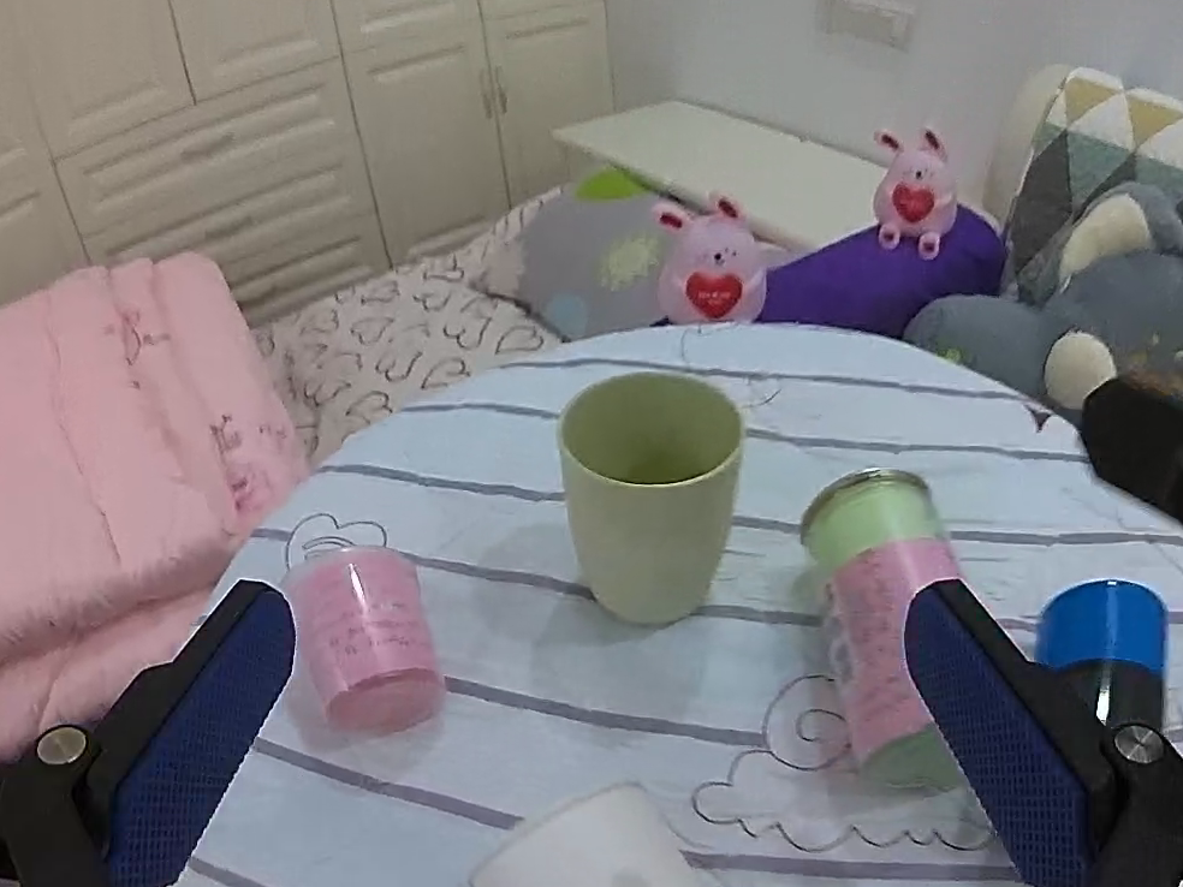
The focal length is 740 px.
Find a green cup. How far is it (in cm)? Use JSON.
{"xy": [649, 498], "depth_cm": 28.1}
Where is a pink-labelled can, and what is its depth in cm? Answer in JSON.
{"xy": [877, 619], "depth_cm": 26.3}
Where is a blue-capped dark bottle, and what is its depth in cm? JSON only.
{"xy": [1104, 641], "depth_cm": 23.0}
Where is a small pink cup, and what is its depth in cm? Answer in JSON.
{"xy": [364, 641], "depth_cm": 28.5}
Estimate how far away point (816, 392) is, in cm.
46.8
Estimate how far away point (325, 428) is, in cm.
118.6
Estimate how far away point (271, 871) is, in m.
0.238
